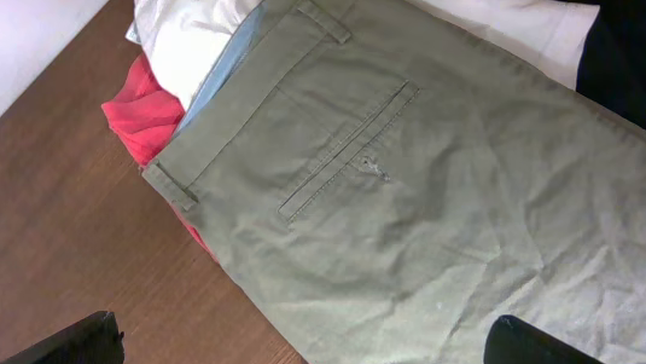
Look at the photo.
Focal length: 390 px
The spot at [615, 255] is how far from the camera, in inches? 9.8in
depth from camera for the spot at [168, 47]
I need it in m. 0.319m
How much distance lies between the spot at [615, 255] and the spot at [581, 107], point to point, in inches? 3.8in
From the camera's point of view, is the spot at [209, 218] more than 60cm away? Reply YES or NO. NO
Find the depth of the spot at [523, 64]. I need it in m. 0.280m
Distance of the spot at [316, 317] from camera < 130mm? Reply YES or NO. NO
